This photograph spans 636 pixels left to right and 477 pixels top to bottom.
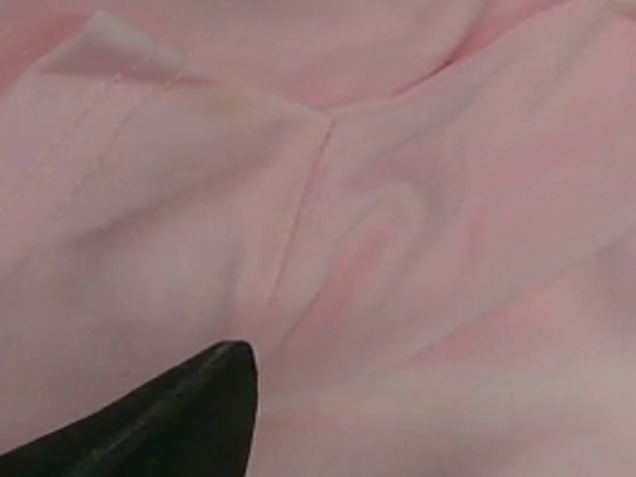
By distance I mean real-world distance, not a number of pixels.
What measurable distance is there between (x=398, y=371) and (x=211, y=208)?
6.0cm

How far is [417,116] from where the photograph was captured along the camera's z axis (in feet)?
0.680

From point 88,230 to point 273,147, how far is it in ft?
0.128

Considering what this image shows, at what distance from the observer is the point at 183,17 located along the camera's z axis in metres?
0.191

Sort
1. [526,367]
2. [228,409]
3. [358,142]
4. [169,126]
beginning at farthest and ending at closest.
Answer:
[526,367], [358,142], [169,126], [228,409]

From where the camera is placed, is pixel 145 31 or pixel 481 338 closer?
pixel 145 31

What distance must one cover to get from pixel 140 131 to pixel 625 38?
12.1 cm

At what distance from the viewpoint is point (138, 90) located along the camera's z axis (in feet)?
0.589

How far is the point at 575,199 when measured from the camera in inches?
8.81

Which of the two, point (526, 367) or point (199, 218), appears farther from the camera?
point (526, 367)

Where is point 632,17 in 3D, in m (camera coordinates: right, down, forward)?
(0.078, -0.055, 0.222)

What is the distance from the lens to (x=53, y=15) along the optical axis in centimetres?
18.4

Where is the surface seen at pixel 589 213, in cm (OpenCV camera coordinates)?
(6.8, -0.6, 22.6)

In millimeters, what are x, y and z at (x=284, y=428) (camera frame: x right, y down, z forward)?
(-7, 42, 208)

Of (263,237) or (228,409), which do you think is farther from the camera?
(263,237)

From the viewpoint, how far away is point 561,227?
22.4cm

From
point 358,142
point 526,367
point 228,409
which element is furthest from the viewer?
point 526,367

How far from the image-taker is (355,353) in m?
0.211

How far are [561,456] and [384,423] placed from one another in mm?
53

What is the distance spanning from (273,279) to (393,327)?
33 mm

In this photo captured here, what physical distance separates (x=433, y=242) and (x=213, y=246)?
0.173 ft

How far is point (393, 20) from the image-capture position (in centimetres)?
20.4

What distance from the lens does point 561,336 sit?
229mm
